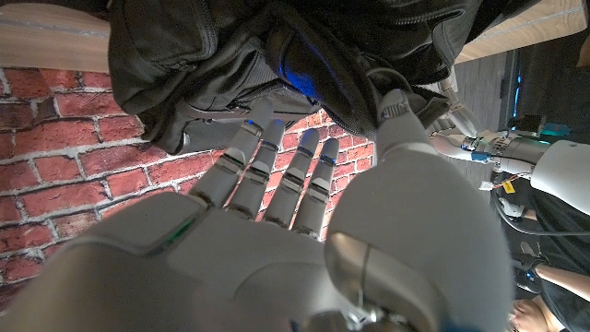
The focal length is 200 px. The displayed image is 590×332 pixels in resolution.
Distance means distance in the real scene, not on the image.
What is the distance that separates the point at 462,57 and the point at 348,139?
54.6 cm

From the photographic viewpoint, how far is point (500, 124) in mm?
1586

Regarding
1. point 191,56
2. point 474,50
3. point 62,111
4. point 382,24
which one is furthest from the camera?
point 474,50

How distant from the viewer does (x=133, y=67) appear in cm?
19.8

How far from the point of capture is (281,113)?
31.4 cm

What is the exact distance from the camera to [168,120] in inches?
9.41

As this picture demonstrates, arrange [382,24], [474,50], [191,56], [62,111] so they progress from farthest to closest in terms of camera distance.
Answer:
1. [474,50]
2. [62,111]
3. [191,56]
4. [382,24]

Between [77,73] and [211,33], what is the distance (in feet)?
2.03

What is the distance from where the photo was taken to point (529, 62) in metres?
1.37

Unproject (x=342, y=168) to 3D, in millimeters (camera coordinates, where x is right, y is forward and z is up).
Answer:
(240, 1125, 25)

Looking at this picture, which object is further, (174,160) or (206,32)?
(174,160)

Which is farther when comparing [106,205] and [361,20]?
[106,205]

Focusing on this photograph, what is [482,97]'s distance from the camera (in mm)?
1592

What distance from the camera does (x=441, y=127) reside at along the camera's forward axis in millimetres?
434

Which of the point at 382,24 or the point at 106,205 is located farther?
the point at 106,205

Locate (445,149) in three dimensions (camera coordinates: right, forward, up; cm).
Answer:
(29.9, 41.7, 4.4)

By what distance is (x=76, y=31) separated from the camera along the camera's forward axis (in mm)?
343

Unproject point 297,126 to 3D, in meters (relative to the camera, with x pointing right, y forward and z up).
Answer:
(-0.007, 0.928, 0.194)

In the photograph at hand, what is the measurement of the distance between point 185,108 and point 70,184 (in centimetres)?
55.6

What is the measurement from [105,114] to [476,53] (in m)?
1.08

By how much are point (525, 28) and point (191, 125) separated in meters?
0.74

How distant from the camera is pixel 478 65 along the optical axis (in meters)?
1.54

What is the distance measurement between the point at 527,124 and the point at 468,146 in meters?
0.08
